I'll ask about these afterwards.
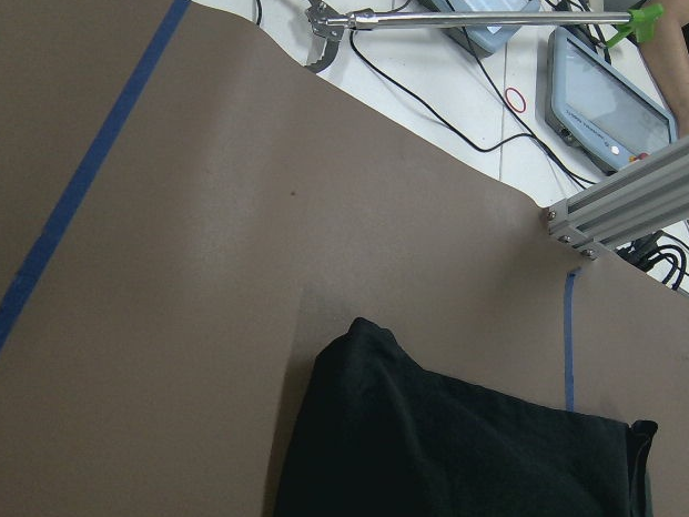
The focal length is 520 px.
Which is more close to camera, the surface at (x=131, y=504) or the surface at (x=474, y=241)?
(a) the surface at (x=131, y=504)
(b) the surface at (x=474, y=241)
(a) the surface at (x=131, y=504)
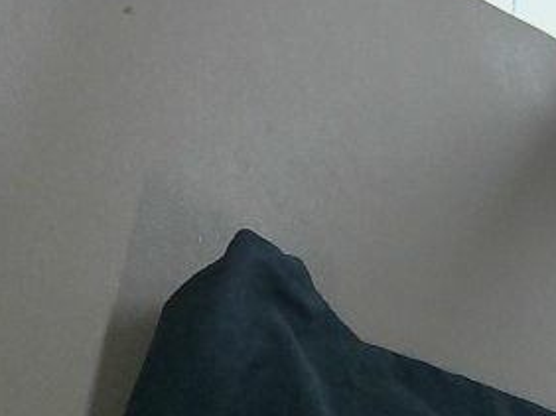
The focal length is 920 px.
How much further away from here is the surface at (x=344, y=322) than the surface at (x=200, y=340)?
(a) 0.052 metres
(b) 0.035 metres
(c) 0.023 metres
(a) 0.052 metres
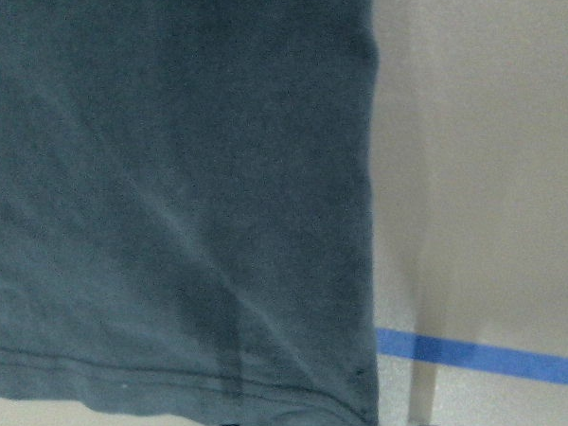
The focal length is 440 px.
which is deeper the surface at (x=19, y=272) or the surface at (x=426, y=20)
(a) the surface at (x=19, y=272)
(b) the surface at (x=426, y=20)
(a) the surface at (x=19, y=272)
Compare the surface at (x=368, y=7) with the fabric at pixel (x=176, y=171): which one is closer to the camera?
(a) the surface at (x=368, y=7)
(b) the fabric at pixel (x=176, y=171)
(a) the surface at (x=368, y=7)
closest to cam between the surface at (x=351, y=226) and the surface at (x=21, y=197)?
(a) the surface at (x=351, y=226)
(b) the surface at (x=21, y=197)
(a) the surface at (x=351, y=226)
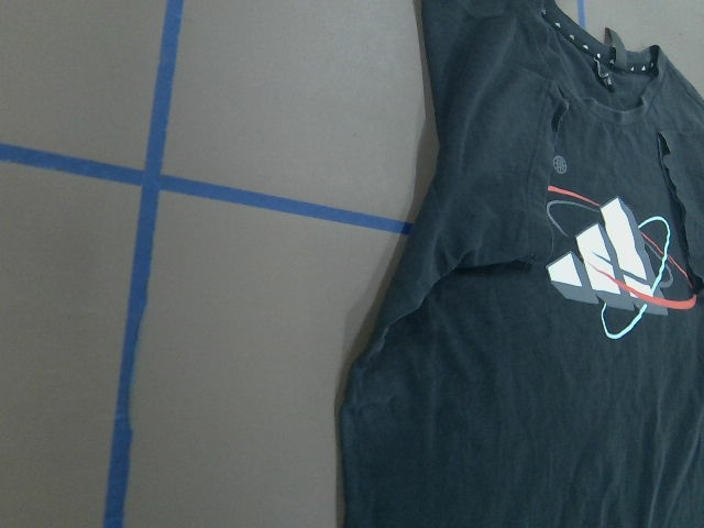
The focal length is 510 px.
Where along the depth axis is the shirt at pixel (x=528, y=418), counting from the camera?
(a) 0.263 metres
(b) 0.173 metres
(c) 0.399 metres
(c) 0.399 metres
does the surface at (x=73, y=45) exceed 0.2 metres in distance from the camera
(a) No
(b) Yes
(b) Yes
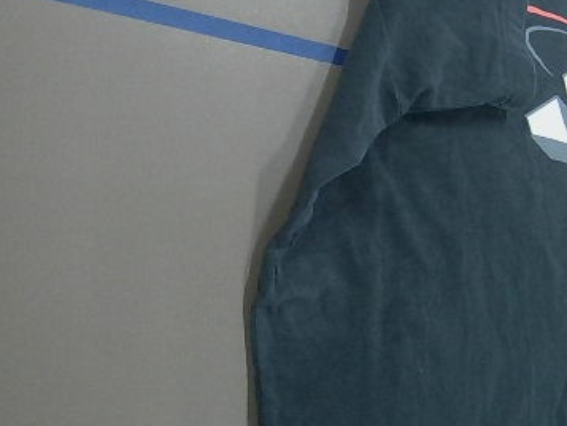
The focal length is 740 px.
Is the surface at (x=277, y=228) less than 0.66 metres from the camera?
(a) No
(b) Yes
(b) Yes
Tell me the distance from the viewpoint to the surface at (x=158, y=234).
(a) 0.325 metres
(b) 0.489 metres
(a) 0.325 metres
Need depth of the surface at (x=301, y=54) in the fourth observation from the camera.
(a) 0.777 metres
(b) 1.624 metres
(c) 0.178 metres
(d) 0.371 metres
(d) 0.371 metres
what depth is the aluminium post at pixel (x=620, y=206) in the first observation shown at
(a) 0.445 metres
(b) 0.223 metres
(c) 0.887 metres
(a) 0.445 metres
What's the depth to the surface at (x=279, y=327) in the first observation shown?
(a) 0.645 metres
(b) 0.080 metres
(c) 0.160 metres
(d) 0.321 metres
(d) 0.321 metres
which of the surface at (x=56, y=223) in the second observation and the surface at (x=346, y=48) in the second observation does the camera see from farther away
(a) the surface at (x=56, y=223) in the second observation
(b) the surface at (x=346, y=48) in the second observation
(b) the surface at (x=346, y=48) in the second observation
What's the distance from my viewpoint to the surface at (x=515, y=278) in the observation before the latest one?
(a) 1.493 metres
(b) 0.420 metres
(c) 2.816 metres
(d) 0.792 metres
(b) 0.420 metres
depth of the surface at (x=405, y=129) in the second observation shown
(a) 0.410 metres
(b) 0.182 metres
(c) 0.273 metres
(a) 0.410 metres
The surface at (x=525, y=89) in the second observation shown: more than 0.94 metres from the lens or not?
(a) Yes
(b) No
(b) No
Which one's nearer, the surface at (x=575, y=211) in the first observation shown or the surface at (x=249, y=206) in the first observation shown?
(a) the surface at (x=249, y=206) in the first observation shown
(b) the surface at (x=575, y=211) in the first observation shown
(a) the surface at (x=249, y=206) in the first observation shown
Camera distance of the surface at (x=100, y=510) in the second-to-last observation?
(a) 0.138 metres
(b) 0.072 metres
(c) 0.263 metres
(c) 0.263 metres
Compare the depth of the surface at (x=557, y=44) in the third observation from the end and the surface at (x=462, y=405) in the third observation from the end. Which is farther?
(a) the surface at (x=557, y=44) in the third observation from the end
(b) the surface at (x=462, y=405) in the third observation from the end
(b) the surface at (x=462, y=405) in the third observation from the end
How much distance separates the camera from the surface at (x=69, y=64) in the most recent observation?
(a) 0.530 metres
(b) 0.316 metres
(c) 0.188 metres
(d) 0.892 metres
(b) 0.316 metres
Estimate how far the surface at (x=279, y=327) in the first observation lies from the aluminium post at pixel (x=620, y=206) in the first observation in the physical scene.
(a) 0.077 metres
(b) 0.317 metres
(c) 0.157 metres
(b) 0.317 metres
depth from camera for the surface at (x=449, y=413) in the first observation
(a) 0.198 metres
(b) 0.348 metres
(b) 0.348 metres
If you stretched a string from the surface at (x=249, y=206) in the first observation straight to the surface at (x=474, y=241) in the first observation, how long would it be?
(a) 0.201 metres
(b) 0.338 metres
(a) 0.201 metres
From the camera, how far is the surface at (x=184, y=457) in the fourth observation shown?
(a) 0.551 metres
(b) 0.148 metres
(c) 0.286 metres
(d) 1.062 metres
(c) 0.286 metres
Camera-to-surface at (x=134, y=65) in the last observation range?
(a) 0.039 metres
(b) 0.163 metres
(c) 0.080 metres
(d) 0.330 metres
(d) 0.330 metres
